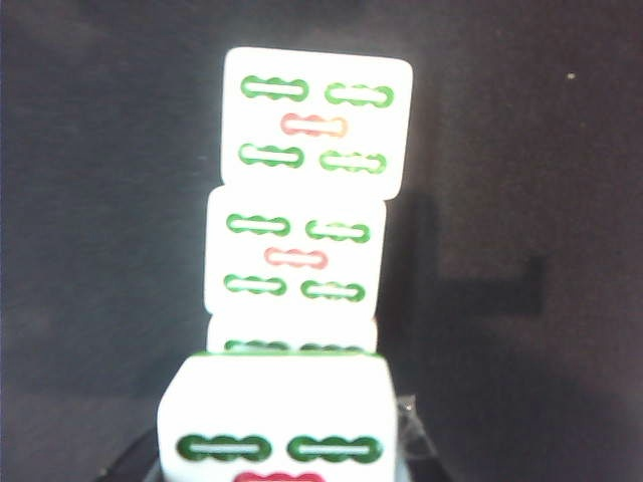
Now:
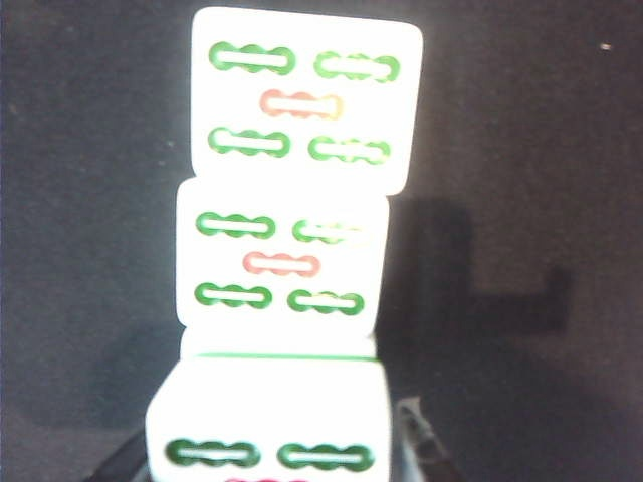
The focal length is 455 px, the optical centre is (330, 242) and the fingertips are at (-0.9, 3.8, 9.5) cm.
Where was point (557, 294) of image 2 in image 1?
[532, 284]
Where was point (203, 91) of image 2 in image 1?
[234, 115]
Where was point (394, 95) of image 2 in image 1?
[389, 117]
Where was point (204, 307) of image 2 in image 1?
[230, 294]
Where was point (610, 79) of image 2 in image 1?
[577, 103]
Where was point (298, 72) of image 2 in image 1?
[311, 99]
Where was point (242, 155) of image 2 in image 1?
[265, 166]
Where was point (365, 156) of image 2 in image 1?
[366, 167]
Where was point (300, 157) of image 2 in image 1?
[313, 167]
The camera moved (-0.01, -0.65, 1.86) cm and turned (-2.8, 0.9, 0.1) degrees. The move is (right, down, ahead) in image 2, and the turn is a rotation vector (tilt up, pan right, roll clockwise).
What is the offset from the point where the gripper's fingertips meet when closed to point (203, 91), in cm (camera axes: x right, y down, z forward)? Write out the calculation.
In image 1: (234, 115)
Lens distortion: small
Corrected for the turn = (234, 115) rotated by (2.8, -0.9, -0.1) degrees = (225, 90)
Parallax in x = 225 - 203 = 22 px
Pixels from centre = 225 - 330 = -105 px
Depth = (focal length * move right - pixels from centre * move ahead) / parallax = (455 * (-0.01) - (-105) * 1.86) / 22 = (-4.55 - (-195.3)) / 22 = 190.75 / 22 = 8.7 cm
Right of the camera = (x - centre x) * depth / focal length = (203 - 330) * 8.7 / 455 = -2.4 cm
Down from the camera = (y - centre y) * depth / focal length = (91 - 242) * 8.7 / 455 = -2.9 cm
Offset = (right, down, depth) - fingertips = (-2.4, -2.9, 8.7) - (-0.9, 3.8, 9.5) = (-1.5, -6.7, -0.8) cm
Between the fingers? no
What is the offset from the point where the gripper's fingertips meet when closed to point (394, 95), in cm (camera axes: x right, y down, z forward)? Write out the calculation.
In image 1: (389, 117)
Lens distortion: small
Corrected for the turn = (389, 117) rotated by (2.8, -0.9, -0.1) degrees = (382, 93)
Parallax in x = 382 - 394 = -12 px
Pixels from centre = 382 - 330 = 52 px
Depth = (focal length * move right - pixels from centre * move ahead) / parallax = (455 * (-0.01) - 52 * 1.86) / (-12) = (-4.55 - 96.72) / (-12) = -101.27 / (-12) = 8.4 cm
Right of the camera = (x - centre x) * depth / focal length = (394 - 330) * 8.4 / 455 = 1.2 cm
Down from the camera = (y - centre y) * depth / focal length = (95 - 242) * 8.4 / 455 = -2.7 cm
Offset = (right, down, depth) - fingertips = (1.2, -2.7, 8.4) - (-0.9, 3.8, 9.5) = (2.1, -6.5, -1.1) cm
Between the fingers? no
